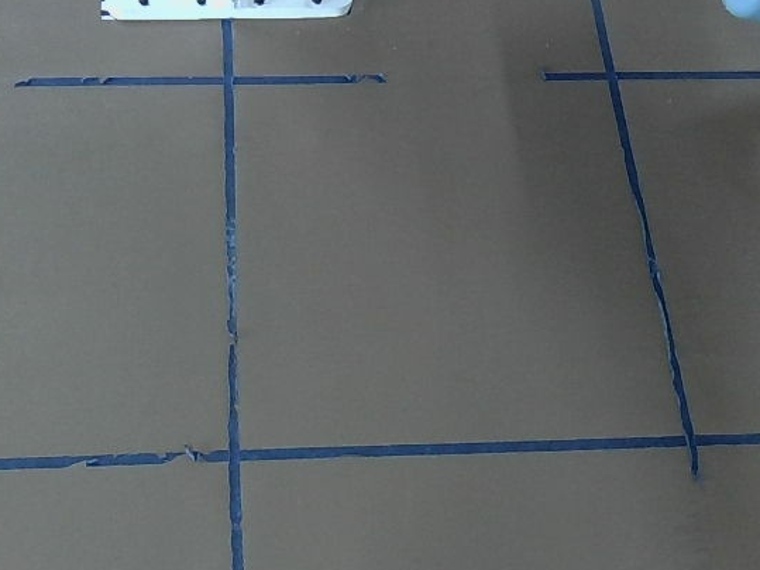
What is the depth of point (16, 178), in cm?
93.8
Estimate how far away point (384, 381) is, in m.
0.871
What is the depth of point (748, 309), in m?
0.918
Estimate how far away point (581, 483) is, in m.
0.841
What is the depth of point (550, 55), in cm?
102.7
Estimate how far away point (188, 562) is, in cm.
79.7
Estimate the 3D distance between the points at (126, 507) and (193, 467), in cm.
6.5
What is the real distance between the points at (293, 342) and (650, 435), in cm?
32.7
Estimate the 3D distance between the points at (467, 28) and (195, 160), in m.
0.332
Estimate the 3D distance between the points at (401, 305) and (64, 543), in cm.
36.4
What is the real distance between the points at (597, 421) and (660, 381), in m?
0.076
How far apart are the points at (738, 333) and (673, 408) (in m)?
0.104
